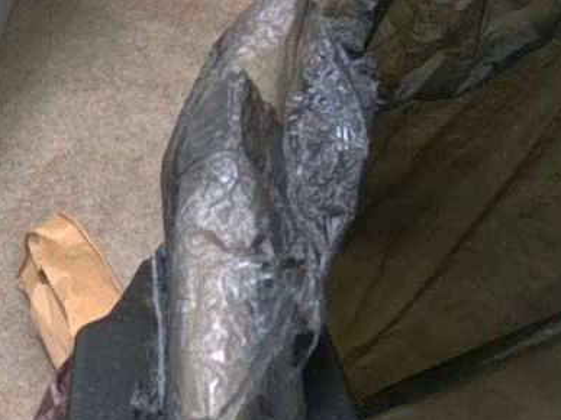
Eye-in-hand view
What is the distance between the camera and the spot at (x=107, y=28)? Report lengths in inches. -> About 45.4in.
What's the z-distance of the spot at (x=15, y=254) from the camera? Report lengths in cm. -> The camera is 80.7cm from the spot at (x=15, y=254).
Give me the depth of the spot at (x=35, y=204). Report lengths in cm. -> Approximately 86.5cm.
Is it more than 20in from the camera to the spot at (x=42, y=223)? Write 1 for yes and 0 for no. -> 1
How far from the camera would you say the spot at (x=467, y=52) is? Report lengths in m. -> Approximately 0.196m.
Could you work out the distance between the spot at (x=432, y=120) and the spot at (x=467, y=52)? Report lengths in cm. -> About 1.7cm, straight-line.
